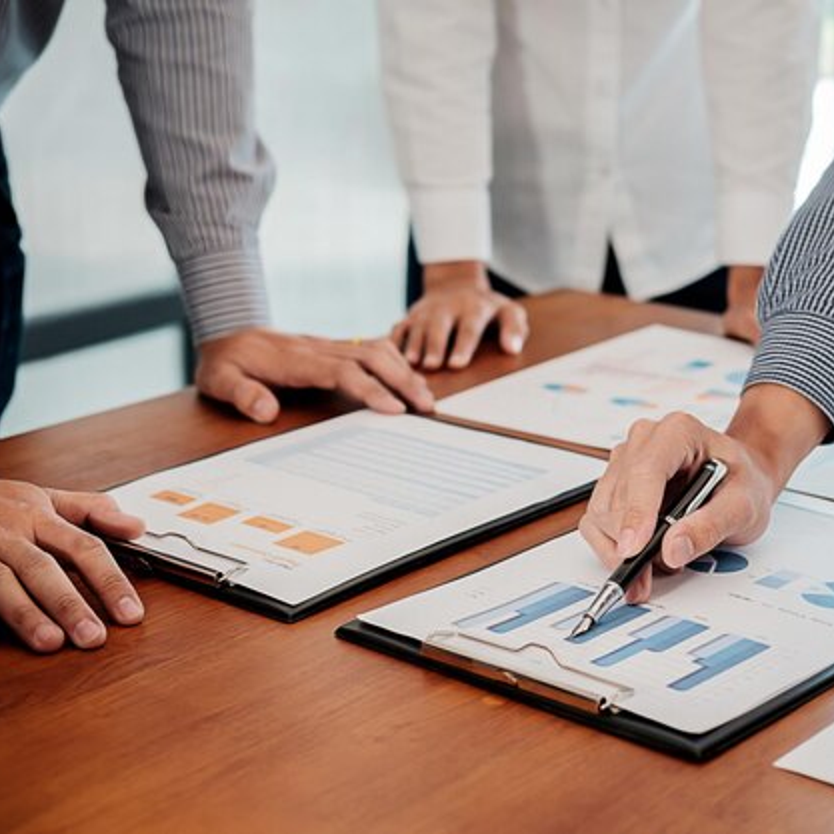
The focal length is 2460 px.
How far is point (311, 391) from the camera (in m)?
1.844
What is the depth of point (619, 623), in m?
1.341
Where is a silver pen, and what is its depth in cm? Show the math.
Location: (653, 545)
Endpoints: (571, 639), (721, 463)
Span in pixels = sqrt((721 - 571)^2 + (639 - 463)^2) = 231 px
Actual span: about 12.9 cm
Distance from the camera = focal length * actual span / span in pixels = 2460 * 12.9 / 231 = 137.4 cm
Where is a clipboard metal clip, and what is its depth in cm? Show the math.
Location: (523, 681)
Endpoints: (423, 641), (629, 697)
Span in pixels = sqrt((629 - 423)^2 + (697 - 641)^2) = 213 px
Actual span: about 10.9 cm
Distance from the camera = focal length * actual span / span in pixels = 2460 * 10.9 / 213 = 125.9 cm
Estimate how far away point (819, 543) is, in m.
1.458
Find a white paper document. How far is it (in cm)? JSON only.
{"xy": [691, 615], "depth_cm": 135.0}
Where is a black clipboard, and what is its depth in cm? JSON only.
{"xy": [643, 725], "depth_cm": 122.9}
